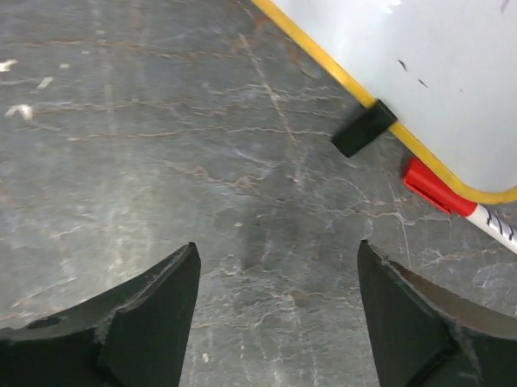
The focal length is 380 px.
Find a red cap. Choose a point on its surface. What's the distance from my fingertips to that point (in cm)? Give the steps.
Where the fingertips would meet: at (278, 252), depth ≈ 15.0 cm
Red cap: at (421, 180), depth ≈ 19.4 cm
Ahead = object depth - fingertip depth = 19.4 - 15.0 = 4.4 cm
Right of the fingertips ≈ 7.3 cm
Down from the fingertips ≈ -3.2 cm
Distance = √(ahead² + right² + down²) = √(4.4² + 7.3² + (-3.2)²) = 9.1 cm
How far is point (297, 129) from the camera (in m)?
0.197
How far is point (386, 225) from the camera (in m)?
0.202
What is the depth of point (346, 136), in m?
0.196
